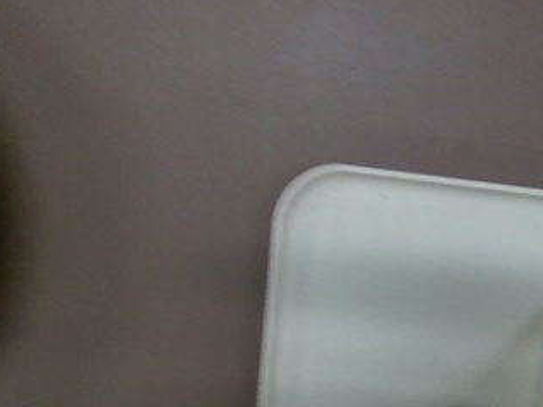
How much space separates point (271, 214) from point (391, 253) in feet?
0.22

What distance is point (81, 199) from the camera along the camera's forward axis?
37.7 cm

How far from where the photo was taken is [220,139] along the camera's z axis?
1.183ft

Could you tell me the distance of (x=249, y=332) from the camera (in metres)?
0.37

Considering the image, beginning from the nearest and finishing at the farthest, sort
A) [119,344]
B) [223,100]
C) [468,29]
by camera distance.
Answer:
[468,29] → [223,100] → [119,344]

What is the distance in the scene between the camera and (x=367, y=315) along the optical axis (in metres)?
0.35

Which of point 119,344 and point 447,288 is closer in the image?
point 447,288

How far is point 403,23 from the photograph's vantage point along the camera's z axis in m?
0.34

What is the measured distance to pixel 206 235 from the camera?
366mm

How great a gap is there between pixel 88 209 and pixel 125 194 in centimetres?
2.3

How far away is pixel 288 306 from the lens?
1.176 feet

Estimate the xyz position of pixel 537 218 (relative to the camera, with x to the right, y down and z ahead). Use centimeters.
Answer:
(13.6, 0.7, 32.9)

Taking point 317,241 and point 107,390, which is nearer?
point 317,241

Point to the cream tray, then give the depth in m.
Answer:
(399, 387), 0.351 m

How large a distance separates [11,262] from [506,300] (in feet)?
0.89

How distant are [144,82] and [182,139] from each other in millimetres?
34

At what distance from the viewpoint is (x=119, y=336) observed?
15.00 inches

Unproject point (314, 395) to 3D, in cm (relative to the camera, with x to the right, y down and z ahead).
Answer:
(2.3, 10.7, 36.1)
